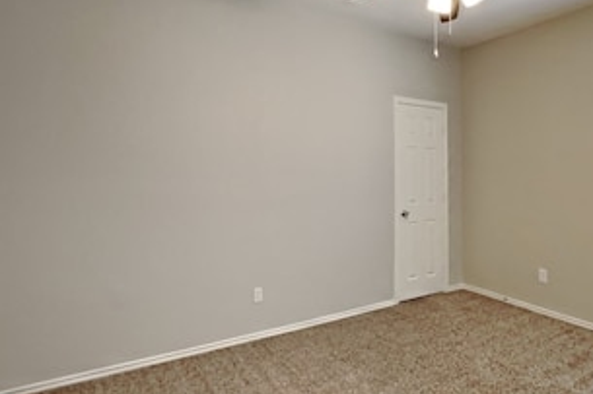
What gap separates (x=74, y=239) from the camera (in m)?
3.03

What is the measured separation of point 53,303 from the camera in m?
3.00

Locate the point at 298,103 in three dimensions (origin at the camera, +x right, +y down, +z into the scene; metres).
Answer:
(0.07, -0.80, 3.64)

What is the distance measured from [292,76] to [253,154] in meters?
0.73

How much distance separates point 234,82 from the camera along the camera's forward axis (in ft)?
11.2

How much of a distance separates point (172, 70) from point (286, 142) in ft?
3.28

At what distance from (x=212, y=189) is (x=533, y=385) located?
8.41ft

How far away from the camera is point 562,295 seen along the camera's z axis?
3.50 meters

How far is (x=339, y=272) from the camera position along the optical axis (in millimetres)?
3924

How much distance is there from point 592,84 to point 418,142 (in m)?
1.67

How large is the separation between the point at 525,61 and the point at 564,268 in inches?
77.7

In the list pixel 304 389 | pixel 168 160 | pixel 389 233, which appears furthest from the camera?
pixel 389 233

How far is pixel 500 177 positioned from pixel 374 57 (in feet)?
5.81

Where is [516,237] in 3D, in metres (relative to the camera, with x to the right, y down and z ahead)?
(2.22, 0.40, 3.95)

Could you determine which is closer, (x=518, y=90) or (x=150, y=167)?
(x=150, y=167)

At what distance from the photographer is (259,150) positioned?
3.53 meters

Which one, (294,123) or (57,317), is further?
(294,123)

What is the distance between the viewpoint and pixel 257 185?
3.54 meters

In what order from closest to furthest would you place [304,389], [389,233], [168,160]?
[304,389] < [168,160] < [389,233]

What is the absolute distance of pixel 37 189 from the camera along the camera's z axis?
2919 mm

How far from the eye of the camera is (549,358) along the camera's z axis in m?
2.82

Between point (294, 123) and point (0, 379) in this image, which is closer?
point (0, 379)

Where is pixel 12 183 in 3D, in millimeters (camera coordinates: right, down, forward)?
(-1587, -99, 2866)
